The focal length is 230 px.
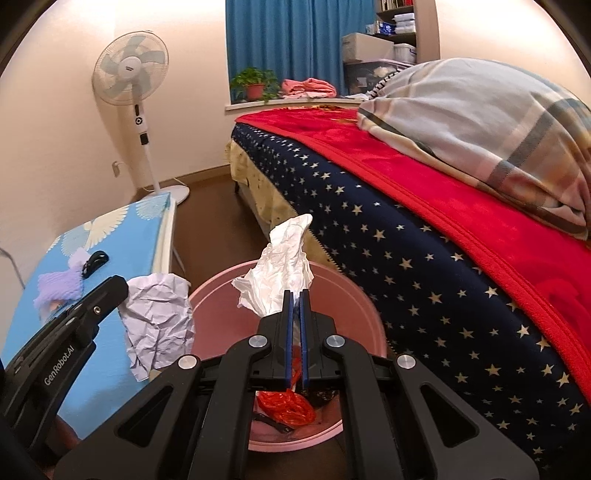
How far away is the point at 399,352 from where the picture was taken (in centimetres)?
20.4

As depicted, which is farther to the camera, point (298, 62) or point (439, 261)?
point (298, 62)

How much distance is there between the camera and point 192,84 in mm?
1087

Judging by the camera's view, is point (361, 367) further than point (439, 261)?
No

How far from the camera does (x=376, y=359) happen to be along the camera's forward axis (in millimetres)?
72

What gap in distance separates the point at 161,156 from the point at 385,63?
2.04m

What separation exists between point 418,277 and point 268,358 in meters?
0.15

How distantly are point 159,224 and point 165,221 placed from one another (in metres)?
0.03

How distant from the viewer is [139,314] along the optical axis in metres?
0.13

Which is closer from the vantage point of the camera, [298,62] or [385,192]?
[385,192]

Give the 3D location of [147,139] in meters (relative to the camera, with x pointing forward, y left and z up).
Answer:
(1.017, 0.857, 0.605)

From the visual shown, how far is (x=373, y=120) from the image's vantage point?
38.4 cm

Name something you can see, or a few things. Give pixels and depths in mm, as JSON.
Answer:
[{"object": "blue-covered bench", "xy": [122, 236], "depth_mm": 393}, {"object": "bed", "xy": [424, 265], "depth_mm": 161}]

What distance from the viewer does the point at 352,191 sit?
0.25 m

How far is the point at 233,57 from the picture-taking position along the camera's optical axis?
147.8 cm

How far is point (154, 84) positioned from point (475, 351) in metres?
1.46

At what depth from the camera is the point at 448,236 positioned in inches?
6.09

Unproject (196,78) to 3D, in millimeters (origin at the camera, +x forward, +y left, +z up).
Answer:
(1073, 635, 1056)
